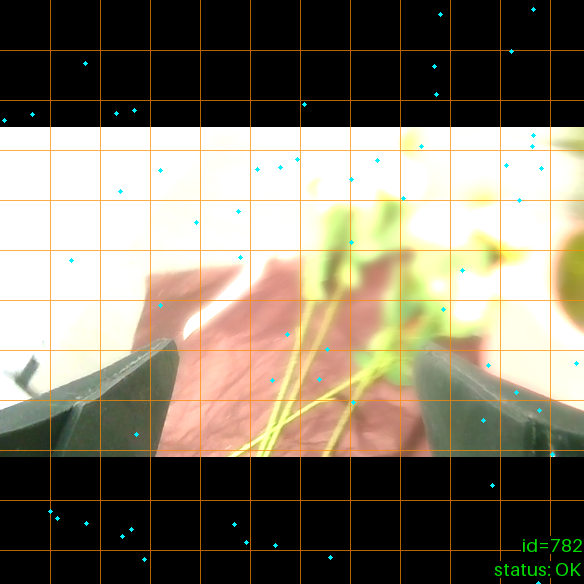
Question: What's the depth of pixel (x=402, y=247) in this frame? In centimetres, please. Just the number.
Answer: 54.3

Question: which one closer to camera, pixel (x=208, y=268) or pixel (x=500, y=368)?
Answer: pixel (x=500, y=368)

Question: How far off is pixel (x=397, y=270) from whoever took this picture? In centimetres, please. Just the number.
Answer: 50.2

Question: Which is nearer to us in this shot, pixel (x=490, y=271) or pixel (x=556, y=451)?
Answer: pixel (x=556, y=451)

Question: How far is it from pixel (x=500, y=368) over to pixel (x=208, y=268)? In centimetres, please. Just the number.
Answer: 45.9

